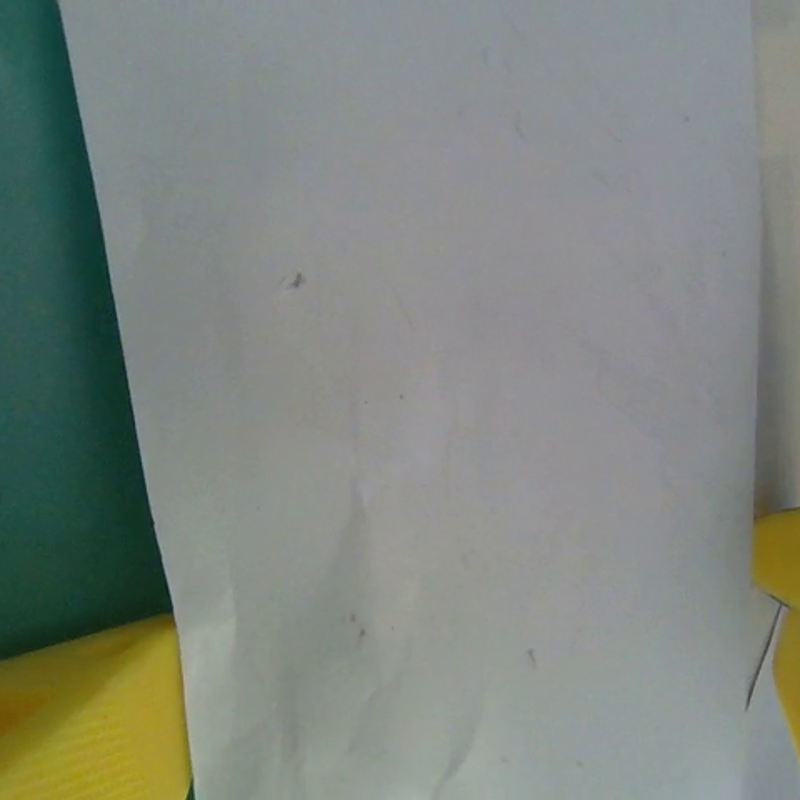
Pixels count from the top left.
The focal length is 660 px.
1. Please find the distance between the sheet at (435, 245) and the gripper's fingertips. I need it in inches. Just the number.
2.9
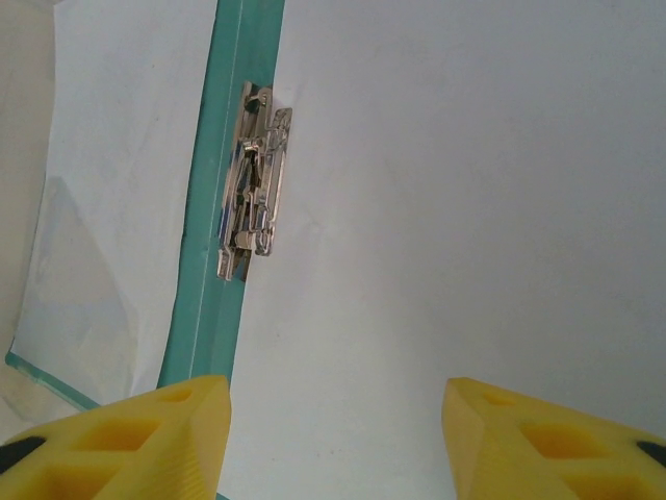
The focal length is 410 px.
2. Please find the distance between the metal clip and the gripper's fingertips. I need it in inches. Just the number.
5.1
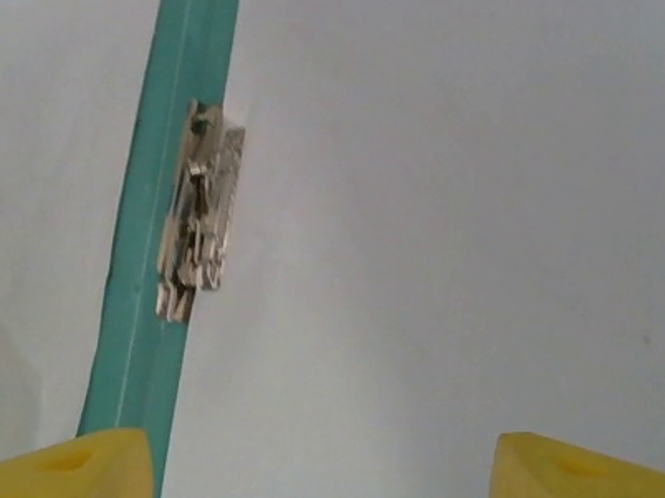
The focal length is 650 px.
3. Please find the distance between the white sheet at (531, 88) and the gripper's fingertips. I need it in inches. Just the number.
6.4
